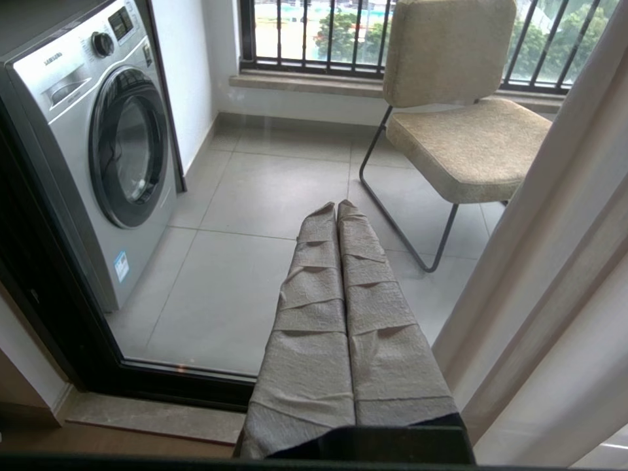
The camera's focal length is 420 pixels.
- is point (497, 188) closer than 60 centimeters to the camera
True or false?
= False
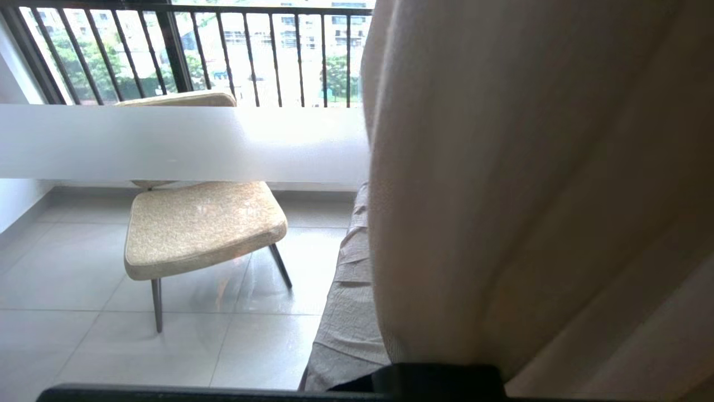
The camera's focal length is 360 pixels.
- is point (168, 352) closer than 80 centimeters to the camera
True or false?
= False
